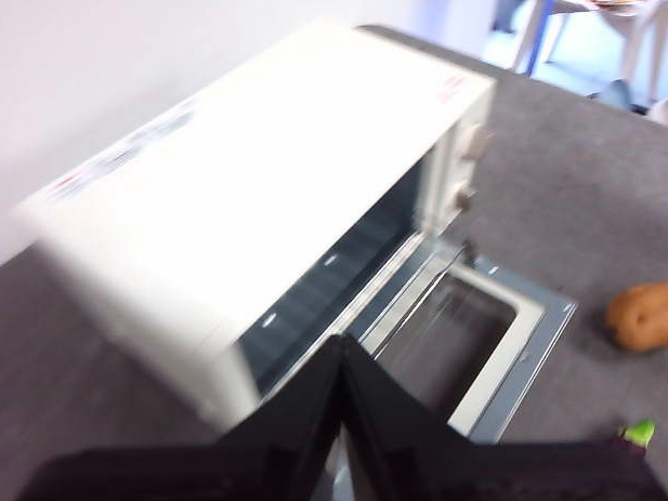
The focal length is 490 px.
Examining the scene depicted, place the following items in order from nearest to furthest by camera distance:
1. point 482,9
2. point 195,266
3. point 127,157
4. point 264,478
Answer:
point 264,478 < point 195,266 < point 127,157 < point 482,9

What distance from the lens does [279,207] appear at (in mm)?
350

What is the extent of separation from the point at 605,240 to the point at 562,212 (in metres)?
0.060

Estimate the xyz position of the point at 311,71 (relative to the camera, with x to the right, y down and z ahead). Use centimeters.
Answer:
(-2.1, -16.4, 45.3)

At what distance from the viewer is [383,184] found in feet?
1.188

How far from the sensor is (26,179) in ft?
1.820

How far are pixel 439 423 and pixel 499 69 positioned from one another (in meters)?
0.836

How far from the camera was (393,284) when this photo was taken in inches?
19.68

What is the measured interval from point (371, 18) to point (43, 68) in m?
0.626

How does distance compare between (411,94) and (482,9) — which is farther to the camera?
(482,9)

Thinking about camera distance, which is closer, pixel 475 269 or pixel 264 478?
pixel 264 478

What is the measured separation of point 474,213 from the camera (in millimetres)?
617

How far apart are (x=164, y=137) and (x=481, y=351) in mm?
360

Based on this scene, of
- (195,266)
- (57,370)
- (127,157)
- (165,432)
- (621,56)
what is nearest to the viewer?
(195,266)

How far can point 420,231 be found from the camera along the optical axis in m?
0.530

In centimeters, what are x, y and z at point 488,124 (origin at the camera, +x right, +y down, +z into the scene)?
(22.8, -18.5, 72.4)

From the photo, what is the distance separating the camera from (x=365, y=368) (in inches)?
4.21

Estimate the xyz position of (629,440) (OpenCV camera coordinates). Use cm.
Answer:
(25.0, 16.1, 41.3)

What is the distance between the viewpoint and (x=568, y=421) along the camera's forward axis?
455mm

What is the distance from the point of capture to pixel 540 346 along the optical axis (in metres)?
0.450

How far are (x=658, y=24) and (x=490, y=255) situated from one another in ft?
5.535

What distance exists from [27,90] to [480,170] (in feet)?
1.760

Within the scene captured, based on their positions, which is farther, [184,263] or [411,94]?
[411,94]
